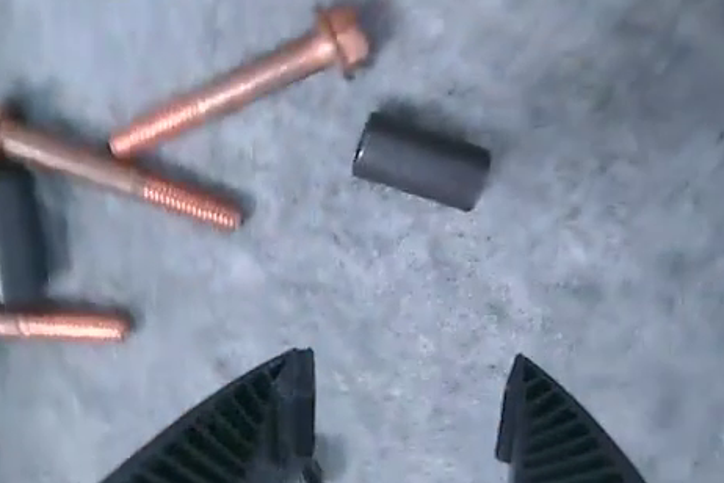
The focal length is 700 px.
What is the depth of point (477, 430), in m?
0.223
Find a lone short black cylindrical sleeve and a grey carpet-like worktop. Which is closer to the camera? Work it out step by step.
Lone short black cylindrical sleeve: at (422, 162), depth ≈ 18.2 cm
Grey carpet-like worktop: at (669, 242), depth ≈ 20.5 cm
Compare the depths: 18.2 < 20.5
Closer: lone short black cylindrical sleeve
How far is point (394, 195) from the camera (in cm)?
20.1
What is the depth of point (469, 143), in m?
0.188
